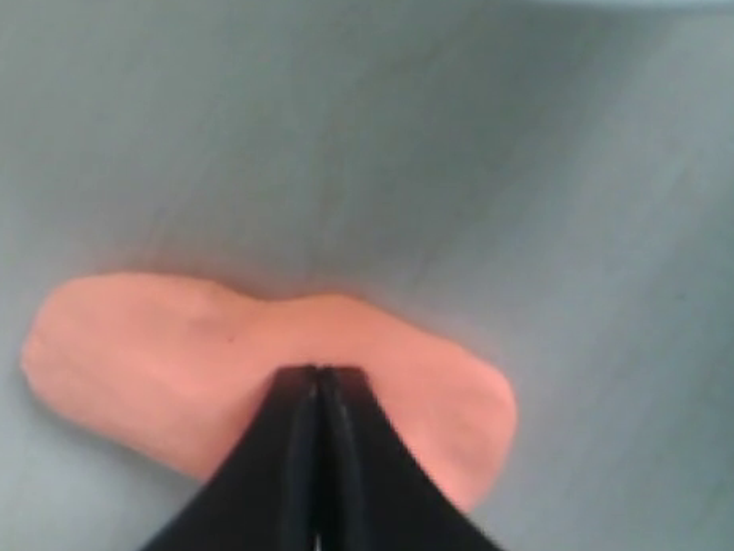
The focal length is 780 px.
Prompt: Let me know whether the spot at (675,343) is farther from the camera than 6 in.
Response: no

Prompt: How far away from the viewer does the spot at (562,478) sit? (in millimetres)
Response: 118 mm

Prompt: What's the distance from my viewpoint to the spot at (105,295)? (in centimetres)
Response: 10.6 cm

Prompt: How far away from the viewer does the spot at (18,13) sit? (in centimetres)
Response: 9.4 cm

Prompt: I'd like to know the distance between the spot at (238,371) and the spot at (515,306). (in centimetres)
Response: 3.9 cm

